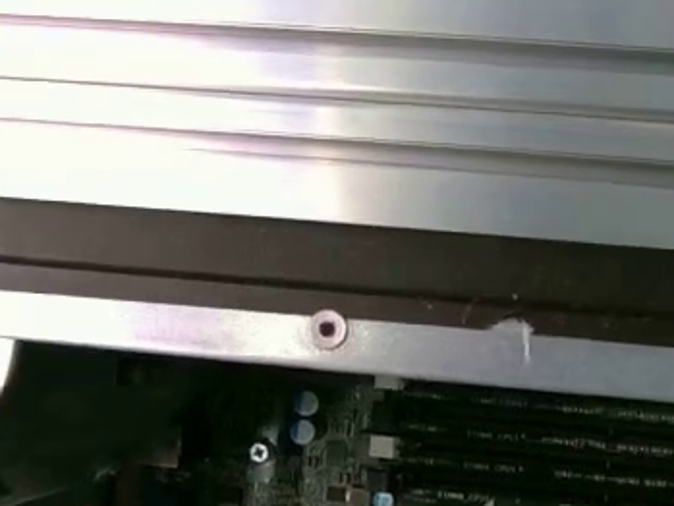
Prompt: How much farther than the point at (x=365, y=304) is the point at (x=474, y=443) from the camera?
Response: By about 13.6 cm.

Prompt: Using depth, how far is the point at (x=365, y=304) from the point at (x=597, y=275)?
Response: About 2.9 cm apart.

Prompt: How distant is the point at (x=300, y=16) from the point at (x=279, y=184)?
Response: Looks like 6.1 cm.

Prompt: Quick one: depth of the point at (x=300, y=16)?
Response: I'd estimate 28.5 cm.

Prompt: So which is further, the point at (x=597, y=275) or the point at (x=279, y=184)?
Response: Looks like the point at (x=279, y=184).

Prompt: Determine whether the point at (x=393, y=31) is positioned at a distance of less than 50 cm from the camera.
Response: Yes

